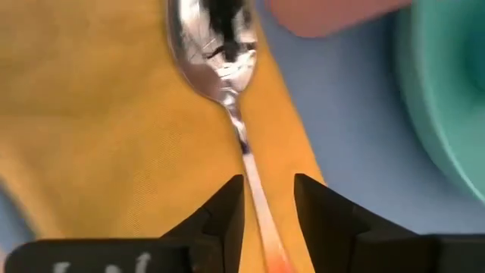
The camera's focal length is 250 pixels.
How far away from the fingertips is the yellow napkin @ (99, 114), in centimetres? Roughly 8.1 cm
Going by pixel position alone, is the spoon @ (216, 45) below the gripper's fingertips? No
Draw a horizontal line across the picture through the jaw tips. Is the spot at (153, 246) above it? No
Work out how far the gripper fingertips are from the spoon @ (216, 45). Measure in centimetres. Roughly 6.9 cm
